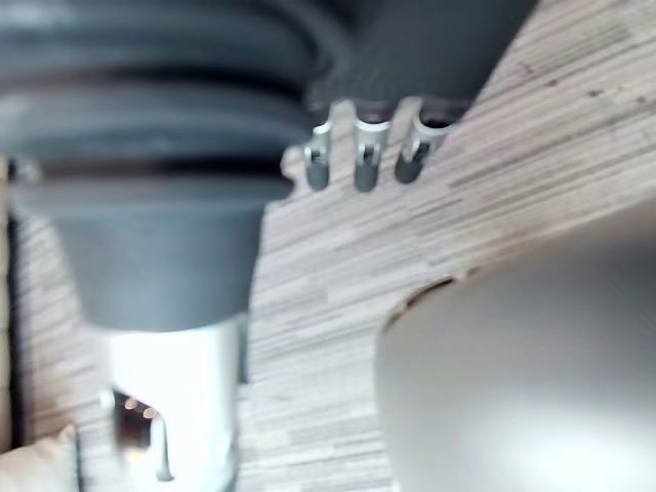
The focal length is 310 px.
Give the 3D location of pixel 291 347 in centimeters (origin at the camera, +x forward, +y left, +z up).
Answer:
(70.2, 6.1, -20.3)

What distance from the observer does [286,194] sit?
0.268 feet

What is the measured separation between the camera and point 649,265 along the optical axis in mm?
113

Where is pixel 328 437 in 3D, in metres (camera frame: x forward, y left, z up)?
(0.632, -0.021, -0.365)

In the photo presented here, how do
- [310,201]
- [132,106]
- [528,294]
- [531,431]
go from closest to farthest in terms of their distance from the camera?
[132,106]
[531,431]
[528,294]
[310,201]

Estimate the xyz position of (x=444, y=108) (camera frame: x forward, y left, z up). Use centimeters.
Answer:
(8.6, -3.5, 4.2)

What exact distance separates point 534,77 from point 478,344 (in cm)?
68.4

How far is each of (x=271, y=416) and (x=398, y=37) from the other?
755 mm

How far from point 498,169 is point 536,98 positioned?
0.486ft

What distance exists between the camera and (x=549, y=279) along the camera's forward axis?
0.441ft

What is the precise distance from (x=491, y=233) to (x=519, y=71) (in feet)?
1.07

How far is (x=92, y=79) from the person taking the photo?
0.05 metres

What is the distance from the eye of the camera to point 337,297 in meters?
0.68

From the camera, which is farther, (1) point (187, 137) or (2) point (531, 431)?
(2) point (531, 431)

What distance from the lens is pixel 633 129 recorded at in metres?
0.52

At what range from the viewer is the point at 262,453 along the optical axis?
0.69m

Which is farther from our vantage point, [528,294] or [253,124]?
[528,294]

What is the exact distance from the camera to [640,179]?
1.650 feet

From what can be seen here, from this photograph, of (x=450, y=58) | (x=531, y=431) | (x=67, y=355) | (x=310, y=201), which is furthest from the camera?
(x=67, y=355)

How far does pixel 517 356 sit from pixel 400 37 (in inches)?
4.78

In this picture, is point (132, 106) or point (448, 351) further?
point (448, 351)

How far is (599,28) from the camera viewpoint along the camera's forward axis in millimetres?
554

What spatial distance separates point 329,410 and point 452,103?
0.66 metres
